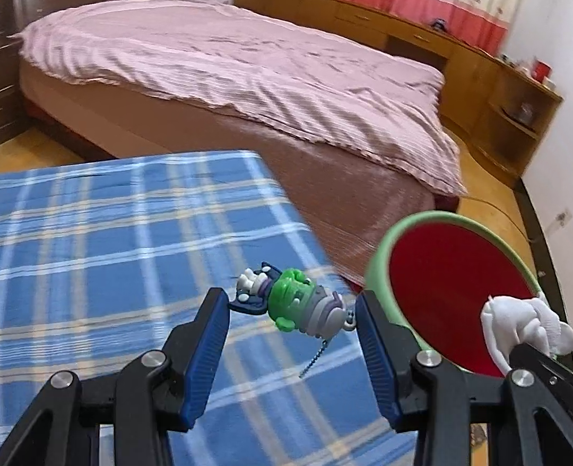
distance from the blue checked cloth at column 87, row 286 to the bucket at column 377, row 255? Round it.
0.28 metres
What's the straight distance from the surface at column 464, row 259 over to the bed at column 220, row 74? Round it.
0.82 metres
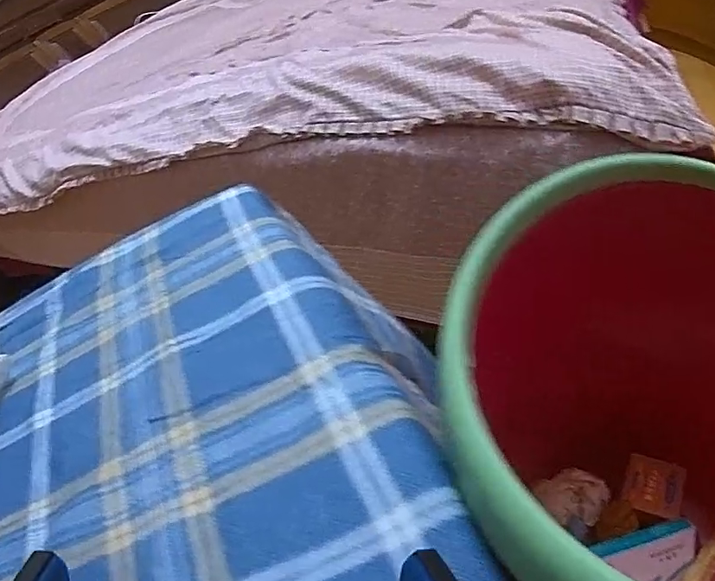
distance from the surface at column 374, row 19 to the surface at column 578, row 220? Round it.
1.00 metres
What's the straight distance from the surface at column 662, row 316 over to the surface at column 523, row 348? Round it.
0.10 metres
